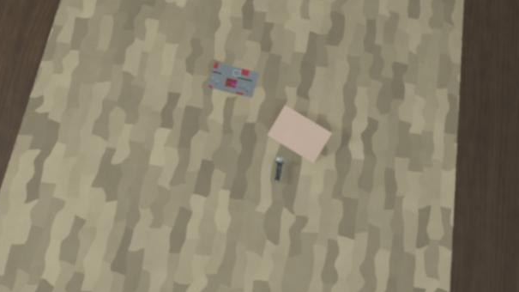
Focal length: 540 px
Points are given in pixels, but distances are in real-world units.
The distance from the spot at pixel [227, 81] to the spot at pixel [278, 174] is 8in.
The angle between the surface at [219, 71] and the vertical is 90°.
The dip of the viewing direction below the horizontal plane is 72°.
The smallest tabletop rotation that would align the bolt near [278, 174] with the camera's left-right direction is 81°.
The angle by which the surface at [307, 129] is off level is 26°.
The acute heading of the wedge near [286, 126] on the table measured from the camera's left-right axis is 32°.
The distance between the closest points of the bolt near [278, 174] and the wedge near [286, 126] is 1in.
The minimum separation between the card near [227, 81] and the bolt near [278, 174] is 5in.
